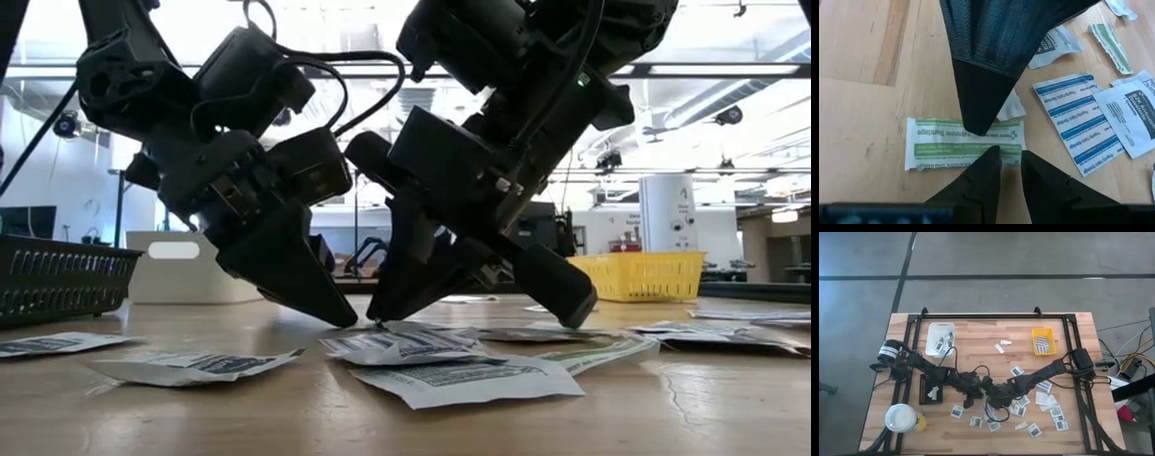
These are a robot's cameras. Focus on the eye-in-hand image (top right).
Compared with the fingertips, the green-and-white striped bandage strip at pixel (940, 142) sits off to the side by 3cm left.
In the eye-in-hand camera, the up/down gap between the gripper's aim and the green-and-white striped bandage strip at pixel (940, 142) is 1cm up.
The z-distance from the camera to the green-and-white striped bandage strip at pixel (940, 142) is 10cm.
